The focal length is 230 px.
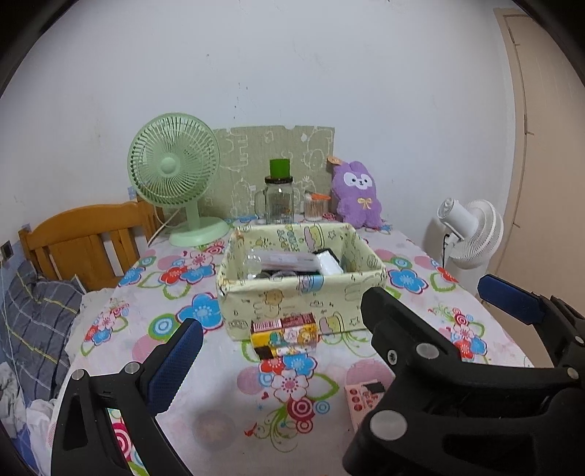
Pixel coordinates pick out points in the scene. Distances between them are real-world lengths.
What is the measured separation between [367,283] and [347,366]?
0.101 meters

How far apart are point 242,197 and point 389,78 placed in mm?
647

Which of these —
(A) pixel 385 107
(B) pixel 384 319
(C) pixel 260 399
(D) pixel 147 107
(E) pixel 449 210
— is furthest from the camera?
(E) pixel 449 210

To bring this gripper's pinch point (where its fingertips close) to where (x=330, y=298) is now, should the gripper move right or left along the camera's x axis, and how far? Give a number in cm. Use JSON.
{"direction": "right", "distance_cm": 4.0}

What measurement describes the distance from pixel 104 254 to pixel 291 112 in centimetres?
83.4

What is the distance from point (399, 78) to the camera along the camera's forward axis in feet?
1.733

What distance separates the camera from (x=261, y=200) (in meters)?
0.676

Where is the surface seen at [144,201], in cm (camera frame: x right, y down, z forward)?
(-46.0, -16.5, 56.4)

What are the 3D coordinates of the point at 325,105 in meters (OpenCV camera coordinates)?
(0.091, -0.453, 0.566)

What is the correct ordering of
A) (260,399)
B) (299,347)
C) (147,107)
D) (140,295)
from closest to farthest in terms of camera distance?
(260,399)
(299,347)
(140,295)
(147,107)

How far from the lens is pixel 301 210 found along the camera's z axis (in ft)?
2.326

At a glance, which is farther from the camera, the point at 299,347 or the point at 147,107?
the point at 147,107

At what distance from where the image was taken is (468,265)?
0.644 metres

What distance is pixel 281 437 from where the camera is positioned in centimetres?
16.5

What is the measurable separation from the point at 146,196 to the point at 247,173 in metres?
0.314

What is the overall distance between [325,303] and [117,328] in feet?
1.078

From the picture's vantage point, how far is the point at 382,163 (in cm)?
68.1

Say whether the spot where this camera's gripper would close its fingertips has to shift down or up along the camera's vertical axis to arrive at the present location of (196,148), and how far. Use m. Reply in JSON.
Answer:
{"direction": "up", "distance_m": 0.252}

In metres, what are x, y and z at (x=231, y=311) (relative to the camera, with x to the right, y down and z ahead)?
(-0.071, 0.062, 0.238)

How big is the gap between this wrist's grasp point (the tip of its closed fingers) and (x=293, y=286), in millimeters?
101

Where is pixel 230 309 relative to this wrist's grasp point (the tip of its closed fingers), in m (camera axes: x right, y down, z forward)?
(-0.071, 0.024, 0.105)

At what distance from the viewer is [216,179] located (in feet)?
2.057

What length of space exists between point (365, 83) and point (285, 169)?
41.7cm

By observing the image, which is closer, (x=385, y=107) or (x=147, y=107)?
(x=147, y=107)

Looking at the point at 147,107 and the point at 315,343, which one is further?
the point at 147,107

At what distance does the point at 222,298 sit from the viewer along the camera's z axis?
22.7cm

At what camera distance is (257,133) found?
1.913ft
